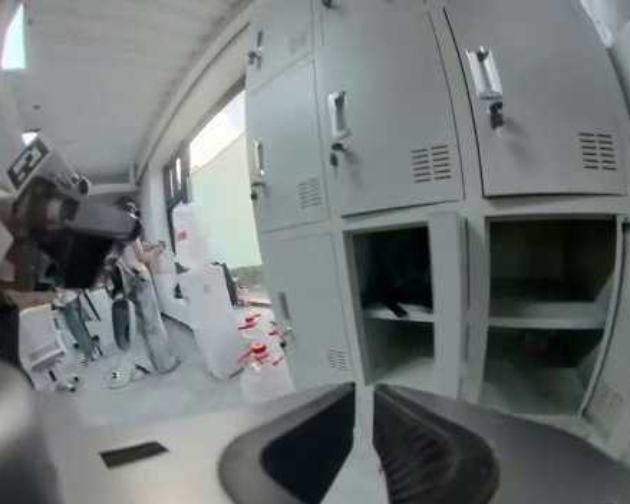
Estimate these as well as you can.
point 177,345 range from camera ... 2.39 m
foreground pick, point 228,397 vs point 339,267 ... Point 339,267
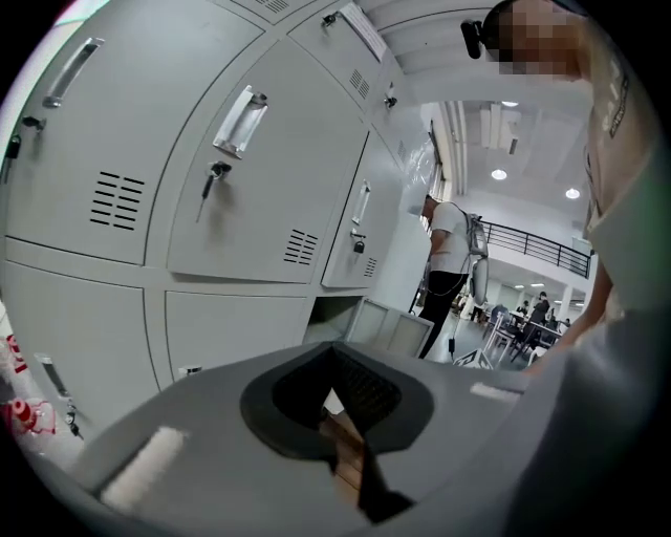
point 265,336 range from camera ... 0.30 m
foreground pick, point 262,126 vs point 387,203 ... Point 262,126
